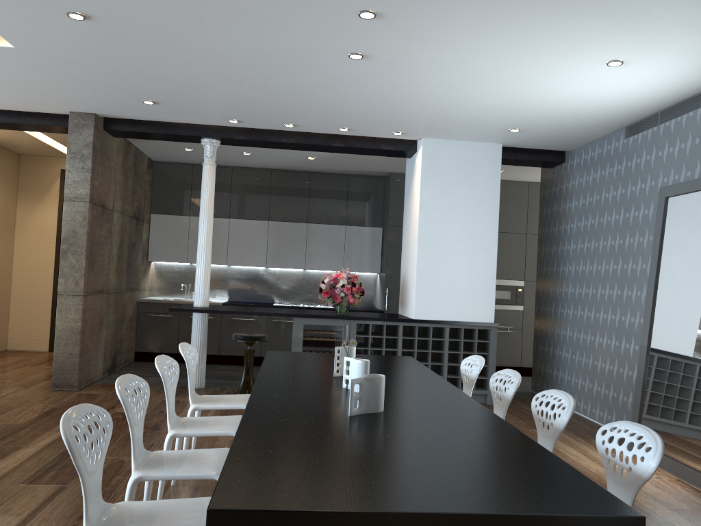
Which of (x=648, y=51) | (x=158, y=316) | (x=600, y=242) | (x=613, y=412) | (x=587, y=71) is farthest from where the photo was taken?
(x=158, y=316)

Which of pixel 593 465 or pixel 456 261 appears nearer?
pixel 593 465

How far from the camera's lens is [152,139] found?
7252mm

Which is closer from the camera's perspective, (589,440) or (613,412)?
(589,440)

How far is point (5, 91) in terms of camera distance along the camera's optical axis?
590 cm

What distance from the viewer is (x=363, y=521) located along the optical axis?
63.4 inches

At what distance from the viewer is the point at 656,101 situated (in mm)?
5185

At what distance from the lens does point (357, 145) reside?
7118 mm

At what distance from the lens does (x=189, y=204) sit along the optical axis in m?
9.28

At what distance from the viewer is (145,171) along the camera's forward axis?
8822 mm

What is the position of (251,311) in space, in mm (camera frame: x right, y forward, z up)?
(-1088, 6676, -538)

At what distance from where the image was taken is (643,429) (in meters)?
2.34

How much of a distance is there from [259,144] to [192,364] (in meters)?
3.65

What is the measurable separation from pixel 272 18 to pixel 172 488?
3.03 metres

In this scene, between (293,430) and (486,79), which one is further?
(486,79)

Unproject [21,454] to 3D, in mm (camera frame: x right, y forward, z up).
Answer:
(-2308, 4259, -1342)

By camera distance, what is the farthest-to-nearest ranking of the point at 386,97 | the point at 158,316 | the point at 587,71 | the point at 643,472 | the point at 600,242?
the point at 158,316
the point at 600,242
the point at 386,97
the point at 587,71
the point at 643,472

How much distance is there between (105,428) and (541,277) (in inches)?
257

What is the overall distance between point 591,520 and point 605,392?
4879 mm

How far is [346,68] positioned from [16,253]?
6.90 m

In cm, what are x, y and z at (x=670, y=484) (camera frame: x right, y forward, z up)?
(229, 434, -158)

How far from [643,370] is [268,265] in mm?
5701

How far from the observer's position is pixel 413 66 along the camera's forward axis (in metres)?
4.64
